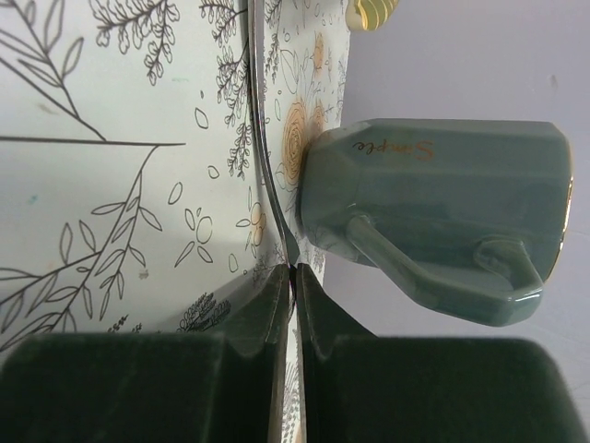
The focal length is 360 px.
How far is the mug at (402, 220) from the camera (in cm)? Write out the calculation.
Real size ~ 11.0 cm
Endpoints: (300, 218), (566, 225)
Size in pixels = sqrt((566 - 300)**2 + (225 - 218)**2) = 266 px
Depth = focal length * real size / size in pixels = 360 * 11.0 / 266 = 14.9 cm
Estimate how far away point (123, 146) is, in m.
0.07
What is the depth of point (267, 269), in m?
0.16
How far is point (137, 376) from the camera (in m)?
0.03
